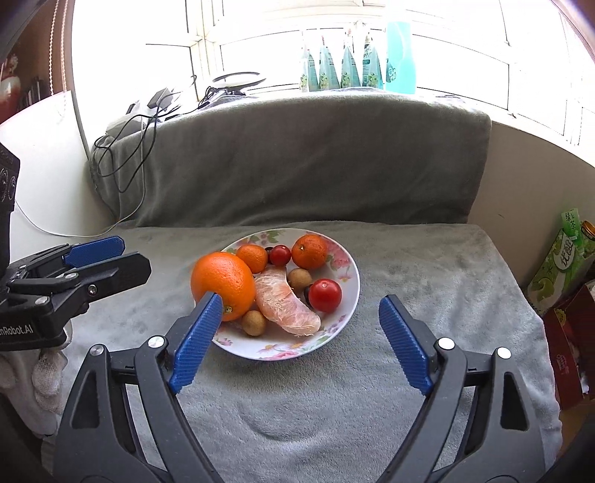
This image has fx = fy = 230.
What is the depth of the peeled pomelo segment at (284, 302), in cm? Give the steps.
True span ≈ 3.6 cm
Edge pixels: (265, 317), (296, 295)
Span in the image = √((296 − 265)² + (317 − 295)²) = 38 px
Distance from the camera = focal length × true span / span in the image = 230 × 3.6 / 38 = 21.8 cm
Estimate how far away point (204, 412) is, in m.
0.14
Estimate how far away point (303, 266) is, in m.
0.25
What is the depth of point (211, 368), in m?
0.18
